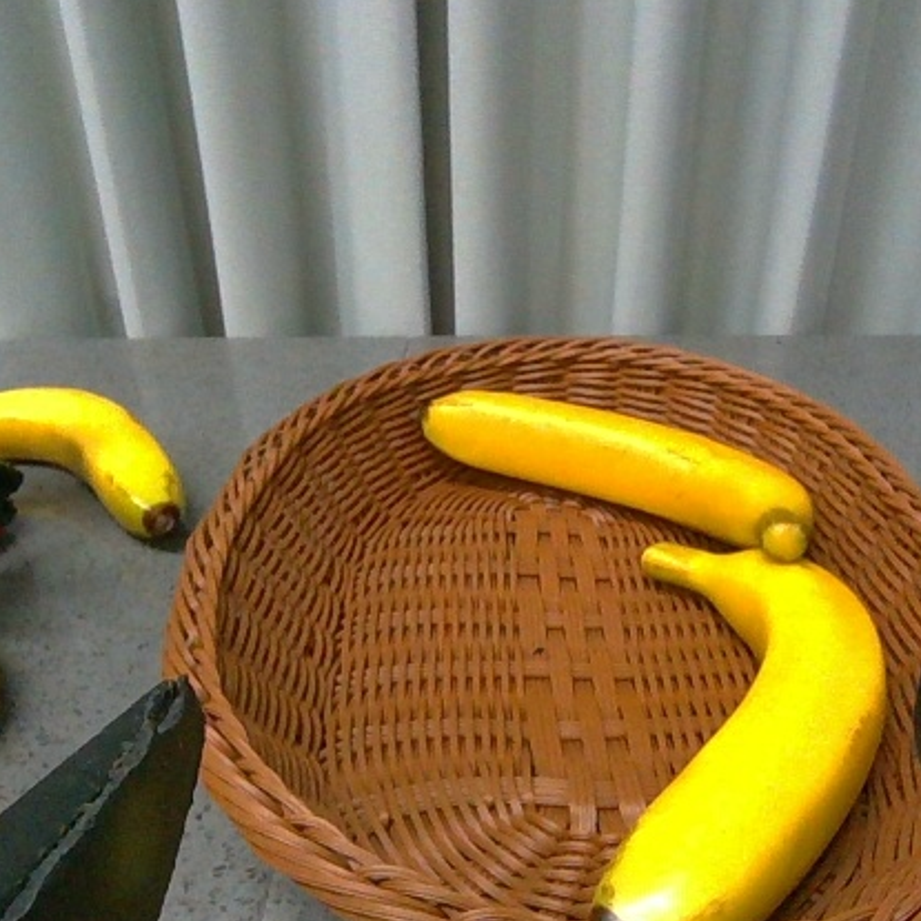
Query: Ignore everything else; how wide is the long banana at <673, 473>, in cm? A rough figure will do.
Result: ~4 centimeters
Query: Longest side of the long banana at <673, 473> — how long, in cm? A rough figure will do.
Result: ~18 centimeters
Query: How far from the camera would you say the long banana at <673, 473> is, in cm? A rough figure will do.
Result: ~37 centimeters
